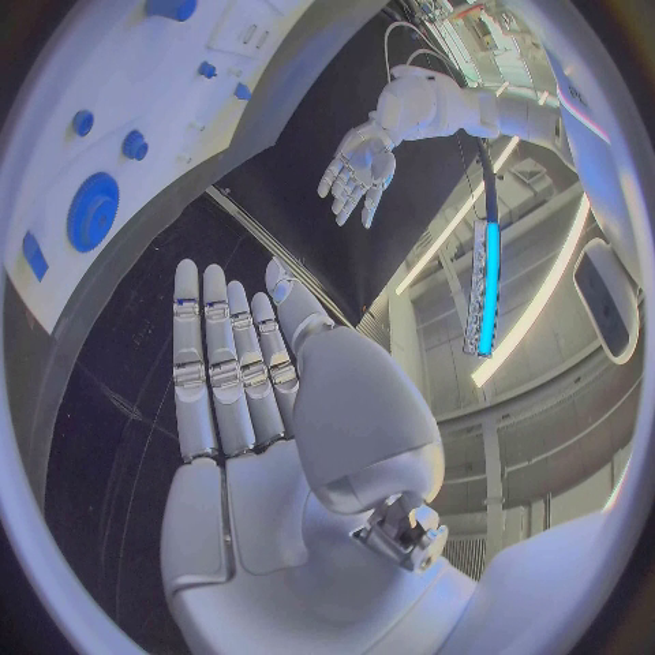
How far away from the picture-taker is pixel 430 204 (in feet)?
3.711

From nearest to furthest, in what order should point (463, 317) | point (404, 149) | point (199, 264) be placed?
point (199, 264)
point (404, 149)
point (463, 317)

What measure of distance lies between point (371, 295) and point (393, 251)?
336 millimetres

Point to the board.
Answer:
[150, 152]

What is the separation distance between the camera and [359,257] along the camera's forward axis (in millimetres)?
1275

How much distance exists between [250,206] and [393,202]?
919 mm

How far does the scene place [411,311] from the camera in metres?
2.907

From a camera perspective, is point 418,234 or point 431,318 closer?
point 418,234

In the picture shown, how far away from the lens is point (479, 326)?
47.1 cm

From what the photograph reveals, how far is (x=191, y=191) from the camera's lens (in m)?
0.274

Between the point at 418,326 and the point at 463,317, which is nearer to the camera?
the point at 463,317

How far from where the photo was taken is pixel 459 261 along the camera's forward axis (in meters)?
2.672

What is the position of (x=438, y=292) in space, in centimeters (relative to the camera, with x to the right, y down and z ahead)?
(200.6, -46.8, 277.2)

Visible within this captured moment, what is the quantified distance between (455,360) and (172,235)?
321.3 cm

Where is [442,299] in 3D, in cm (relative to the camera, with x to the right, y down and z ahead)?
(202.1, -36.4, 267.9)

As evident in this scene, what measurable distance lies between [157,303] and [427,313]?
10.947ft

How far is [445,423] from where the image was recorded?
1.593m

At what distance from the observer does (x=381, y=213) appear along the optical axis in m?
1.114
